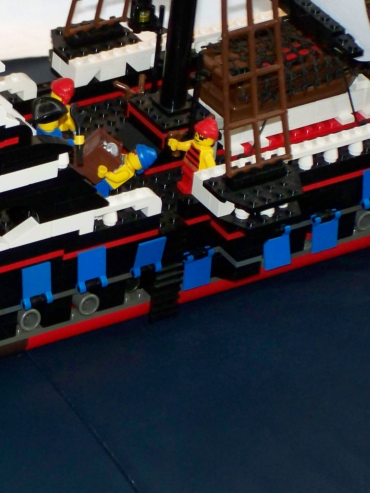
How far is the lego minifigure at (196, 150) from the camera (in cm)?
149.4
